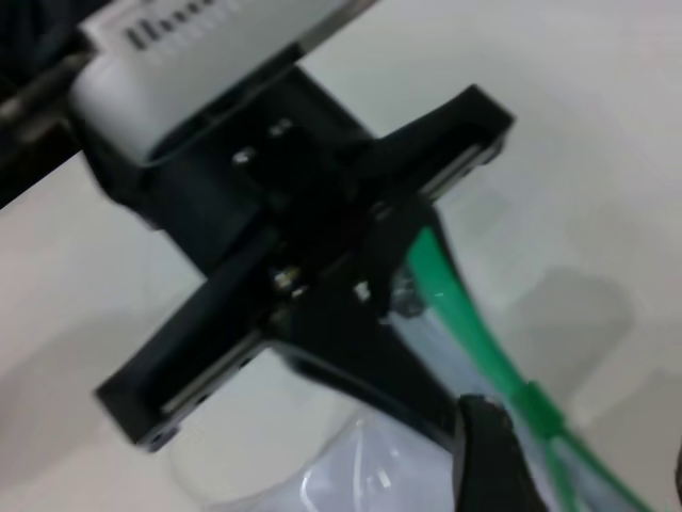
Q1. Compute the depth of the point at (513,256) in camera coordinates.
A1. approximately 31.2cm

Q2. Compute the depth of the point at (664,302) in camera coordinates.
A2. approximately 26.1cm

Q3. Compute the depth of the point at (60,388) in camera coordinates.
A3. approximately 41.5cm

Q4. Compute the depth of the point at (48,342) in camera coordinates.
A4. approximately 45.4cm

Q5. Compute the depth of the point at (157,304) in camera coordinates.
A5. approximately 42.1cm

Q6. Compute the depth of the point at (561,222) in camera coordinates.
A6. approximately 31.0cm

